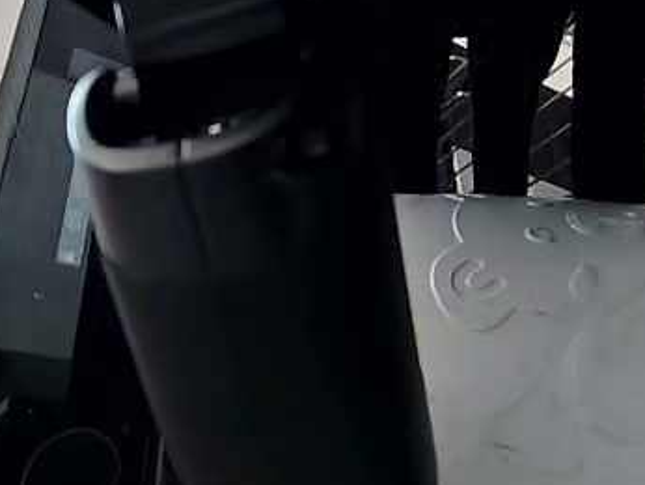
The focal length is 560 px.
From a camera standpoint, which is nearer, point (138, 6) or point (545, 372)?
point (138, 6)

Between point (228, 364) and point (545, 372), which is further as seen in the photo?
point (545, 372)

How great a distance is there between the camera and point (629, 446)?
0.082 metres

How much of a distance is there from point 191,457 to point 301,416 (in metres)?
0.013

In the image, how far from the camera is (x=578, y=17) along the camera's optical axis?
0.095 metres

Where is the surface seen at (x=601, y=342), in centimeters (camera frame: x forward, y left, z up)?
(8.4, -3.8, -1.4)

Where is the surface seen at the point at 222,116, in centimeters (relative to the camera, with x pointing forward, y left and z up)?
(4.6, 0.8, 1.0)

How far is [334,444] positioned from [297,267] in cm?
2.1

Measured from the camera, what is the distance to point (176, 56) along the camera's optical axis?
4.5 cm

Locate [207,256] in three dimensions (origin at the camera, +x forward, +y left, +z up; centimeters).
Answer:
(4.6, 1.0, -0.1)

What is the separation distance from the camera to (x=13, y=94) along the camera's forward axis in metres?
0.379

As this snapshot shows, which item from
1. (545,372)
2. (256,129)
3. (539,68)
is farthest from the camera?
(539,68)

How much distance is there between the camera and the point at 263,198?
0.044 metres

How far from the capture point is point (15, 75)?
38.9cm

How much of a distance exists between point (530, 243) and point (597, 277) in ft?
0.037

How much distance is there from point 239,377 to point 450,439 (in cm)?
4.5

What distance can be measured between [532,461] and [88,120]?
7.4 cm

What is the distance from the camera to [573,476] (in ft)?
0.269

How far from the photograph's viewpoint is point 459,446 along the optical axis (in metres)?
0.084

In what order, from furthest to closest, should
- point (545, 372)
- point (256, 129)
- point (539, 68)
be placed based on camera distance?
point (539, 68), point (545, 372), point (256, 129)

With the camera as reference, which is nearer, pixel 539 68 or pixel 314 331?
pixel 314 331

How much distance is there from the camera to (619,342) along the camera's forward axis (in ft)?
0.276
